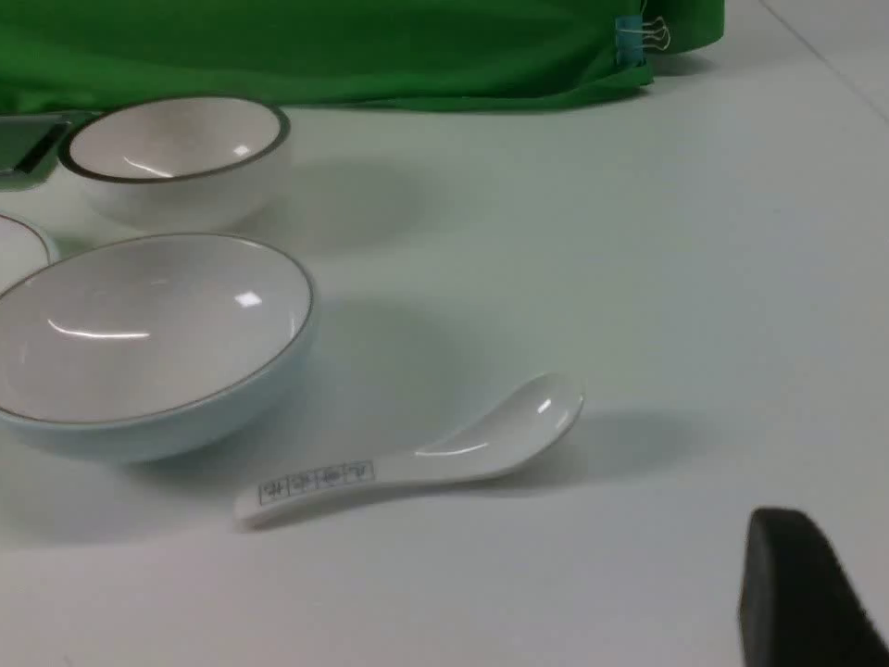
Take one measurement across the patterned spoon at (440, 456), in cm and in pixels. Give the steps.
True size ≈ 12.9 cm
Edge pixels: (247, 530), (583, 402)
Size in pixels = √((583 − 247)² + (530 − 402)²) = 360 px
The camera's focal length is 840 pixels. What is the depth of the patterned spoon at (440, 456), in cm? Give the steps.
Distance = focal length × true size ÷ size in pixels = 840 × 12.9 ÷ 360 = 30.1 cm
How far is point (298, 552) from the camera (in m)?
0.29
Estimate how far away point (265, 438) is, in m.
0.34
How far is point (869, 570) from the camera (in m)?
0.29
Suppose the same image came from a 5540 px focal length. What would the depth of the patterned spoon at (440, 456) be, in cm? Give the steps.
Distance = focal length × true size ÷ size in pixels = 5540 × 12.9 ÷ 360 = 198.5 cm
